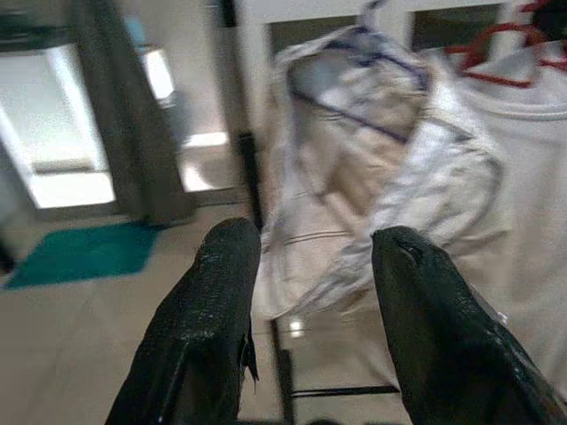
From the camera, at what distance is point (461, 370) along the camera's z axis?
0.199 ft

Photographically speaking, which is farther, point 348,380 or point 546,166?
point 348,380

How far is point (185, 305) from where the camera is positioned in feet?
0.212

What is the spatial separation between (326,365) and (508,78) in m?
0.755

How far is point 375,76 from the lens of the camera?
16.09 inches

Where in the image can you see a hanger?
(369,39)

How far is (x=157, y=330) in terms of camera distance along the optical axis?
6.2 cm

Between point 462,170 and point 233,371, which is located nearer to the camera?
point 233,371

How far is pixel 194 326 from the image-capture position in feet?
0.199

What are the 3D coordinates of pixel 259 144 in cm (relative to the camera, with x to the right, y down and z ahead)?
(-2.7, -8.0, 42.5)

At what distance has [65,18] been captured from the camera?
1.029 m

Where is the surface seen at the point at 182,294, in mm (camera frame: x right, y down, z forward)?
(-18, 15, 67)

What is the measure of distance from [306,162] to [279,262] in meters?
0.137

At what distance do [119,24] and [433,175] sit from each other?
1052 millimetres

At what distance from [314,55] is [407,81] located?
110 mm

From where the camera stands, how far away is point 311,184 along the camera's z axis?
19.10 inches

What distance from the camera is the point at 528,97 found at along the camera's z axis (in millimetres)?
394

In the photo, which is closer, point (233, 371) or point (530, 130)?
point (233, 371)
